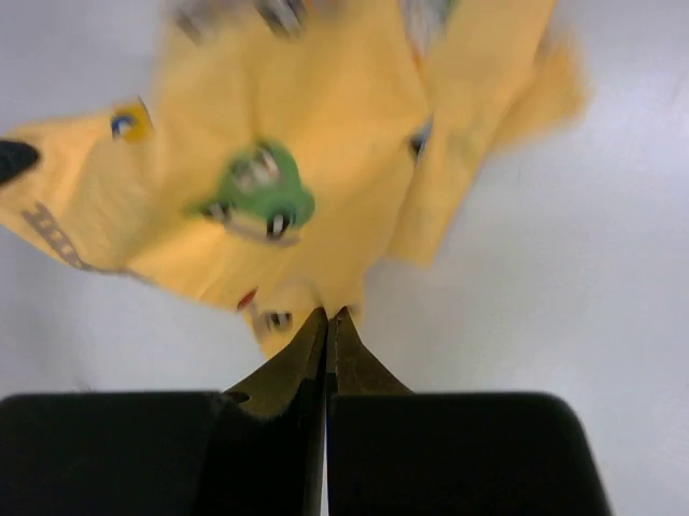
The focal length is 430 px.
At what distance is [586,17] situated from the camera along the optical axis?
0.21 m

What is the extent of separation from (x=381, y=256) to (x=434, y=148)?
73mm

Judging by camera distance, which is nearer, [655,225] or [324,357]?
[324,357]

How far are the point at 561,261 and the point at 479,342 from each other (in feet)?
0.22

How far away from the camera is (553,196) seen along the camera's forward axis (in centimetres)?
22.8

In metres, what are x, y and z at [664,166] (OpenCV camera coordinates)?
(0.155, -0.046, 0.205)

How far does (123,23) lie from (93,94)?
0.224 feet

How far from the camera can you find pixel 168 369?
15.00 inches

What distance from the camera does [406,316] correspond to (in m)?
0.27

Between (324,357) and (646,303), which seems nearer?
(324,357)

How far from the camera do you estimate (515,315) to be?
9.65 inches

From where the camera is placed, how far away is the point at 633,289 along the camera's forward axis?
0.22m

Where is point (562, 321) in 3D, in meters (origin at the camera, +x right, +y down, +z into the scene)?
(0.120, 0.034, 0.235)

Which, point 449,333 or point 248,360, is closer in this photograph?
point 449,333

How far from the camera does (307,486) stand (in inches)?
2.70

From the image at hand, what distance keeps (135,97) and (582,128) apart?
33.4 centimetres

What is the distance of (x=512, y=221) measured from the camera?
0.24 metres
